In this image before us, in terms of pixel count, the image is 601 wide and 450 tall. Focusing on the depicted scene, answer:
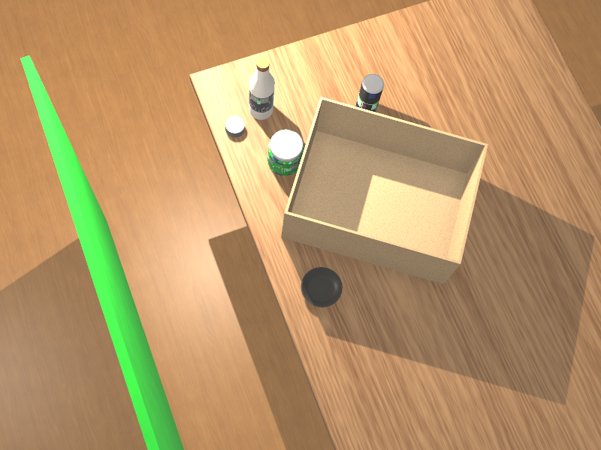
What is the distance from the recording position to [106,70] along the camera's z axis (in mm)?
3030

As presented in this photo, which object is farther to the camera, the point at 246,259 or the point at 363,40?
the point at 246,259

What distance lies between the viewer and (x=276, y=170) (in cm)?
203.5

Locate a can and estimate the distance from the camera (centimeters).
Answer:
(370, 92), 199.9 centimeters

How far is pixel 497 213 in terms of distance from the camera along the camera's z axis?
2.060 m

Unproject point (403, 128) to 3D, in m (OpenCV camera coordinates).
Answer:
(0.239, -0.225, 1.963)

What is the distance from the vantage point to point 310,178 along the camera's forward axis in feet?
6.743

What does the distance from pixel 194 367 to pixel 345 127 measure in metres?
1.062

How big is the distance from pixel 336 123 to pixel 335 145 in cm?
7.4

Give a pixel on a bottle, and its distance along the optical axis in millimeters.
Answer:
(261, 90), 1964 millimeters

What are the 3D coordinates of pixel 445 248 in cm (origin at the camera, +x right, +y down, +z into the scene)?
(34.9, 5.7, 201.8)

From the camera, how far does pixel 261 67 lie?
6.198ft

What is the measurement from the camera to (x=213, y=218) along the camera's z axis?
2872 millimetres

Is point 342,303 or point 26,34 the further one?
point 26,34

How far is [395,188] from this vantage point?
6.762 ft

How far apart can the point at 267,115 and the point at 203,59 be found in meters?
1.071

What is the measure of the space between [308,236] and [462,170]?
436 millimetres

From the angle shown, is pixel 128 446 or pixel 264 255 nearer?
pixel 264 255

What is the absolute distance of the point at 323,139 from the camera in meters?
2.092
